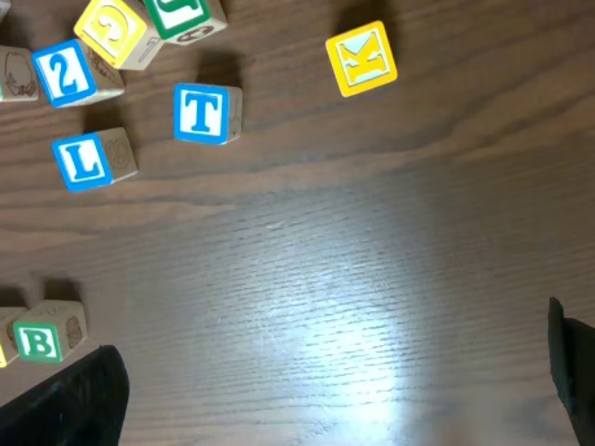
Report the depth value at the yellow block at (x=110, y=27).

The yellow block at (x=110, y=27) sits 220 mm from the camera.

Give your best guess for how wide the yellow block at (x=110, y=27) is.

To grasp the yellow block at (x=110, y=27), the gripper must open about 31 mm.

